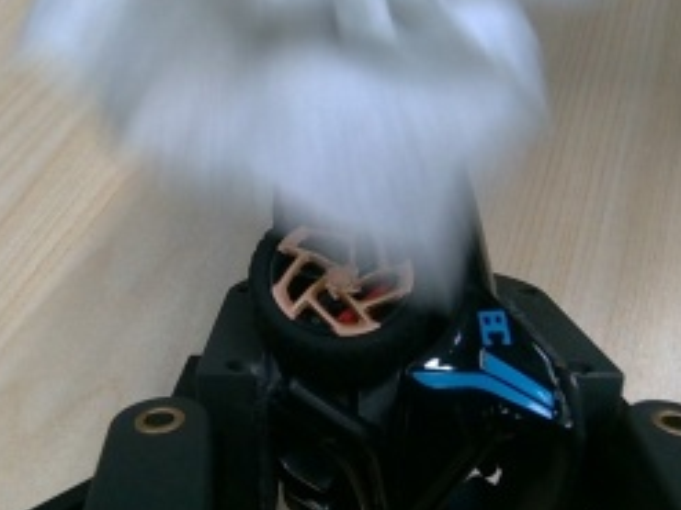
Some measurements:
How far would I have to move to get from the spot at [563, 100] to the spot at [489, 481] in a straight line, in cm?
Approx. 13.4 centimetres
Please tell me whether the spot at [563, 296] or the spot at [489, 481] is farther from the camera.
The spot at [563, 296]
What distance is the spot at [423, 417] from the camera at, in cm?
Approx. 7.4 centimetres
